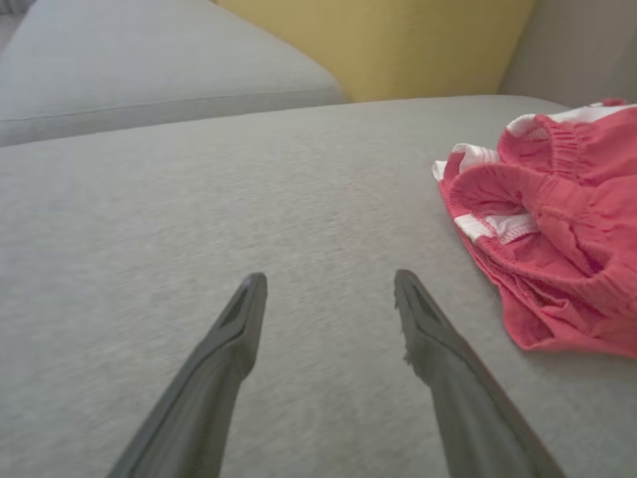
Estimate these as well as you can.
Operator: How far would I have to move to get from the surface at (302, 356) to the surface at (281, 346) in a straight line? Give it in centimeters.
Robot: About 1.0 cm.
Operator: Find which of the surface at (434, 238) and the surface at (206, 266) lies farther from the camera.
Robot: The surface at (434, 238).
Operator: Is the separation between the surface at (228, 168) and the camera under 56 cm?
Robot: Yes.
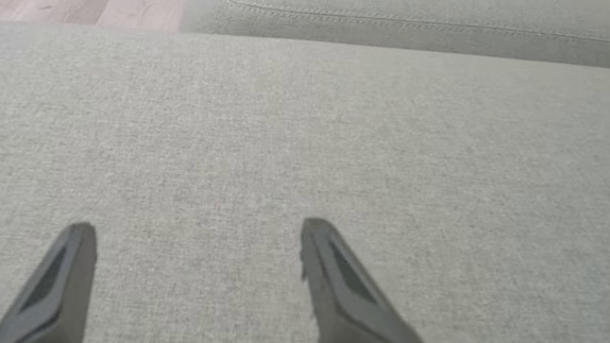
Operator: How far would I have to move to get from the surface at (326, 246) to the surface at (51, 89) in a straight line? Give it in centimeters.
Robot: About 25.1 cm.
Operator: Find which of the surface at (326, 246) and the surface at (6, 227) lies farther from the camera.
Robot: The surface at (6, 227).
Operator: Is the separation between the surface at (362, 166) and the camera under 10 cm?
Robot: No.
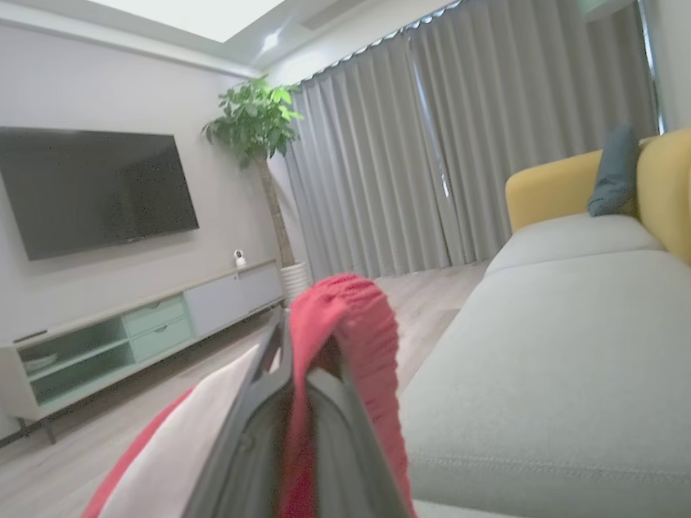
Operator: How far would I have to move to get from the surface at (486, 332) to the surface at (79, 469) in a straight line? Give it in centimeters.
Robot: About 154.8 cm.
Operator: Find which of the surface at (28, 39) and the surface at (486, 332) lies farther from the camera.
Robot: The surface at (28, 39).
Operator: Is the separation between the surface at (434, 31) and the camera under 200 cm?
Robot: No.
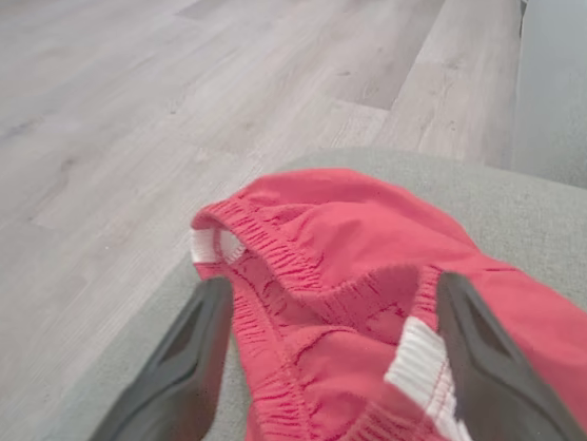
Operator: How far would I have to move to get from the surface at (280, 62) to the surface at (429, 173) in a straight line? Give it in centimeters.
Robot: About 109.4 cm.
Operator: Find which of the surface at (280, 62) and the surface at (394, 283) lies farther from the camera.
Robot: The surface at (280, 62).
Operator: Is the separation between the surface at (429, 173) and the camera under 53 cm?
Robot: Yes.
